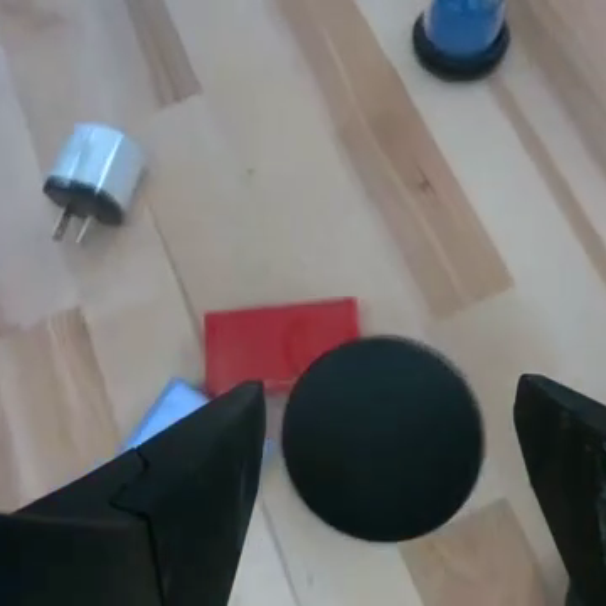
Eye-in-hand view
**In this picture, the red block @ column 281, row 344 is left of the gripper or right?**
left

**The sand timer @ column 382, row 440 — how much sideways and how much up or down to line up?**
left 0.2 cm, then down 1.4 cm

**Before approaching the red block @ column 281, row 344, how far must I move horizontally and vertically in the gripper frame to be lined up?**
left 3.6 cm, then down 3.1 cm

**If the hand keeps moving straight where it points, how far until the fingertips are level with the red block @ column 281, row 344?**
10.0 cm

